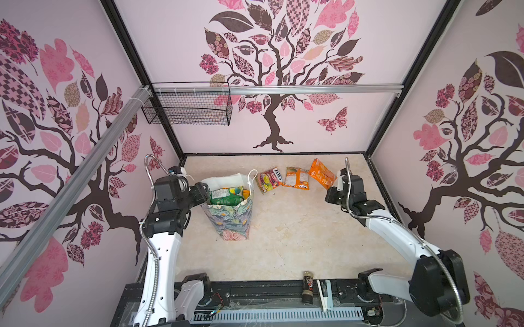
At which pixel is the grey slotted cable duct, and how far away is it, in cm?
(268, 315), 71.3 cm
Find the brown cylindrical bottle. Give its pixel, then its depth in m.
(307, 293), 0.733 m
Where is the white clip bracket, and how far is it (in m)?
(327, 304), 0.707 m
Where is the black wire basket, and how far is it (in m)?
(180, 102), 0.961 m
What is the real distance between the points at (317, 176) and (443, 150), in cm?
48.4
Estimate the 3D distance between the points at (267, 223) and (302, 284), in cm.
29.7
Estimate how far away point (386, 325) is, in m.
0.694
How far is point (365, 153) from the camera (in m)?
1.264
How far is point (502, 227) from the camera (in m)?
0.582
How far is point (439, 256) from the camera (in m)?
0.444
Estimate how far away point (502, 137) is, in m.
0.574
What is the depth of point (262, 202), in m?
1.022
